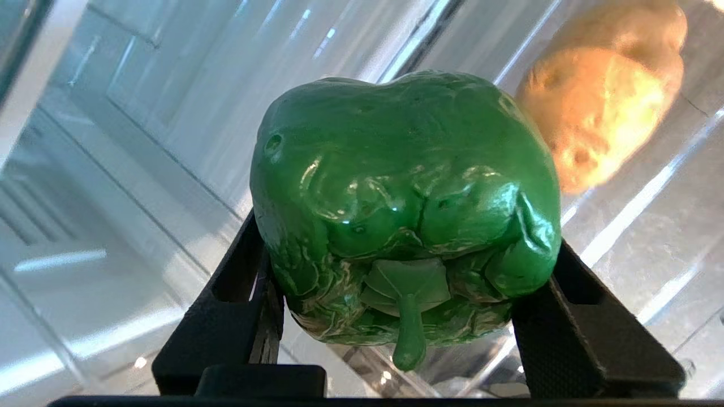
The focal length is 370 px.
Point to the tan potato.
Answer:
(599, 107)

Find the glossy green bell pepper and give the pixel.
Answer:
(404,198)

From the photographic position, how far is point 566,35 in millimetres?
163

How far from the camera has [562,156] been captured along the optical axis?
0.538 ft

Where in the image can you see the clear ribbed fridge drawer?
[639, 238]
